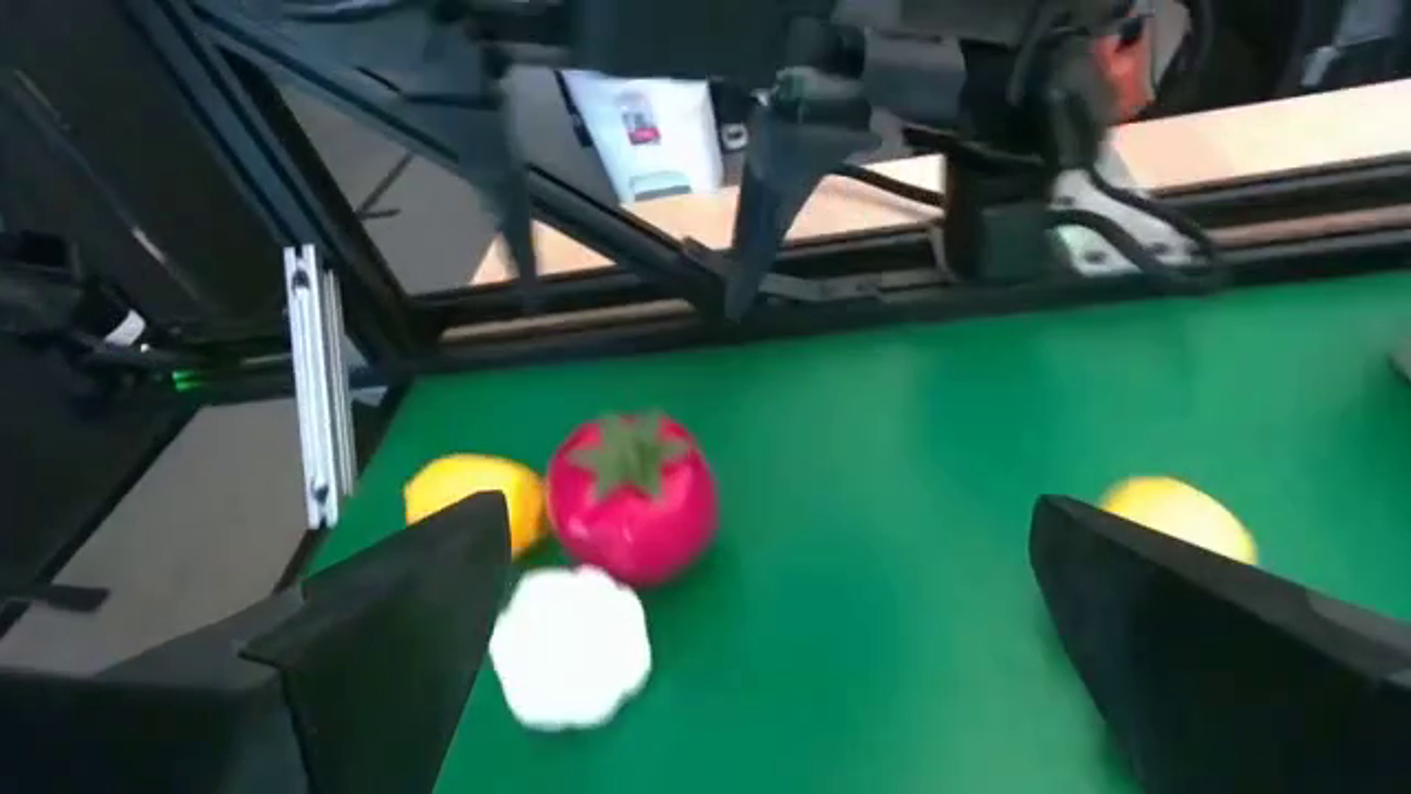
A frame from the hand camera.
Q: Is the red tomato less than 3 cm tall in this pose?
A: Nope.
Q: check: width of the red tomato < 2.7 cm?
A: Nope.
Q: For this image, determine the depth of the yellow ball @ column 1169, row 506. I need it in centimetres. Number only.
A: 23.0
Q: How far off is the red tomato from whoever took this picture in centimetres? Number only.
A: 26.6
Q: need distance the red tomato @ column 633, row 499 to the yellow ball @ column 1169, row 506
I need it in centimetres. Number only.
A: 18.1
